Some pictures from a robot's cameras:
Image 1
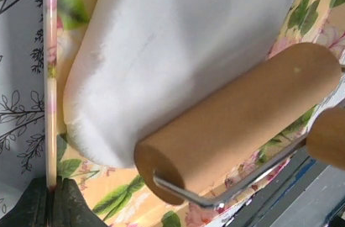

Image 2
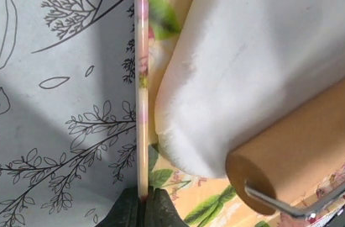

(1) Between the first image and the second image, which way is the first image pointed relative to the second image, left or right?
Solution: right
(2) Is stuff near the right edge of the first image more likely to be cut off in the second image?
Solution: yes
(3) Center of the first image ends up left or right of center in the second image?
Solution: right
